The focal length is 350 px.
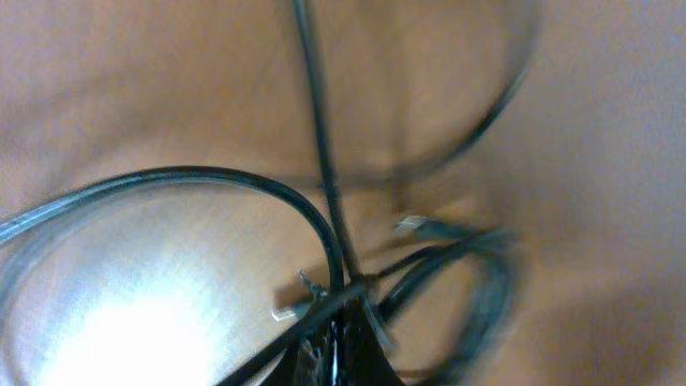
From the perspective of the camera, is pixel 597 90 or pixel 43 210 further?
pixel 597 90

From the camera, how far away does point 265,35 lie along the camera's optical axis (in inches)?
4.19

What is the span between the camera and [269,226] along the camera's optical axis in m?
0.13

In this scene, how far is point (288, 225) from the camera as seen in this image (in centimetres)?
12.8

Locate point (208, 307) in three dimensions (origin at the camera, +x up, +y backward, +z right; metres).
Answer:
(-0.041, -0.126, -0.049)

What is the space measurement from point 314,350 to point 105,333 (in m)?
0.09

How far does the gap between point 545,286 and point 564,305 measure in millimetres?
29

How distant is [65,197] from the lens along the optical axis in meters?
0.10

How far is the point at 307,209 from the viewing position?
13.0 centimetres

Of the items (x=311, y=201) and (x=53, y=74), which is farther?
(x=311, y=201)

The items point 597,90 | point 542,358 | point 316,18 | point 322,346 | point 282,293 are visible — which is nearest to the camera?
point 322,346

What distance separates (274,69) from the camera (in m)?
0.11

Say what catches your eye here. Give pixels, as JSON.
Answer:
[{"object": "cables", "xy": [323, 161]}]

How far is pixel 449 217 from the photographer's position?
0.517 feet

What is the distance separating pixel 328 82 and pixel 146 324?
0.10 metres

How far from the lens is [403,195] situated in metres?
0.14

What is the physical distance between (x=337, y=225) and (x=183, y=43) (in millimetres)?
80

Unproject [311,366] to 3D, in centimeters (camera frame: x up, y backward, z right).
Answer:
(-3.0, -6.1, -0.6)
